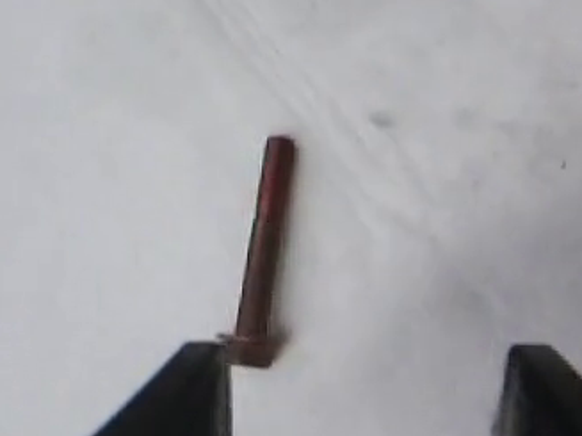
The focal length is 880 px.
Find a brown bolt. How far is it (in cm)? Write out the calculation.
Location: (253, 346)
Opposite edges: (247, 364), (280, 137)
Span in the image = √((280 - 247)² + (364 - 137)²) = 229 px
Actual span ≈ 7.2 cm
Distance = focal length × actual span / span in the image = 880 × 7.2 / 229 = 27.7 cm
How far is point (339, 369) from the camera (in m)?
0.27
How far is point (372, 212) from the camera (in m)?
0.28
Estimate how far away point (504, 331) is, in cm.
25.7
